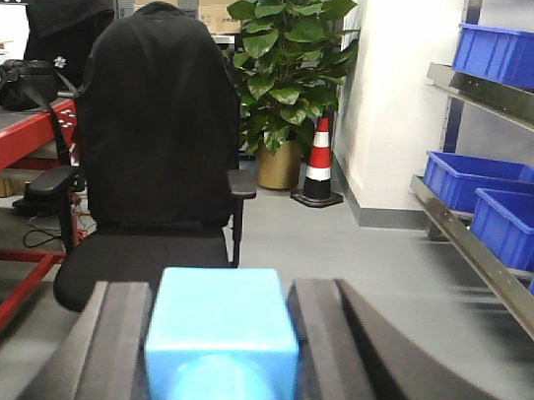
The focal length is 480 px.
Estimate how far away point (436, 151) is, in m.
2.37
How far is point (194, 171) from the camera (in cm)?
155.2
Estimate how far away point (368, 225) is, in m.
2.57
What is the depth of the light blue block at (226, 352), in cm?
8.4
